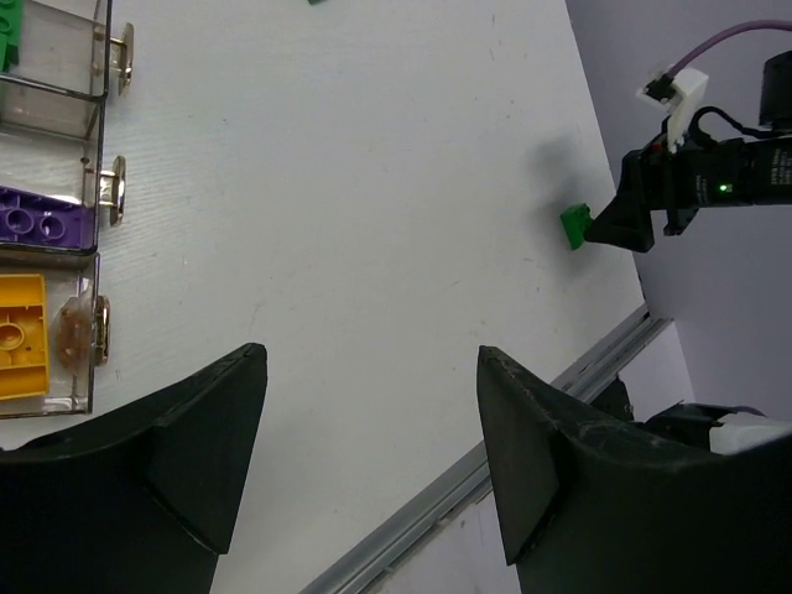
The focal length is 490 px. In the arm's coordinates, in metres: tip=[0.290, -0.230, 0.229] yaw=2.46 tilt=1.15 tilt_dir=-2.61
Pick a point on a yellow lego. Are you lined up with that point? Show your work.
Yellow lego: pixel (22, 309)
Going straight down, the gripper lands at: (178, 363)
Offset right in the picture ≈ -0.086 m
Offset up in the picture ≈ 0.025 m
Picture right, in the arm's axes = (cos(yaw), sin(yaw)) = (cos(2.46), sin(2.46)) = (-0.777, 0.630)
Picture up, in the arm's axes = (-sin(yaw), cos(yaw)) = (-0.630, -0.777)
Move = offset right × picture right + offset up × picture up = -0.086 × (-0.777, 0.630) + 0.025 × (-0.630, -0.777) = (0.051, -0.074) m
Goal = tip + move = (0.290, -0.230) + (0.051, -0.074) = (0.341, -0.304) m
Distance to move = √(0.051² + (-0.074)²) = 0.090 m
Lined up (within 0.02 m)? 0.090 ≥ 0.02, so no
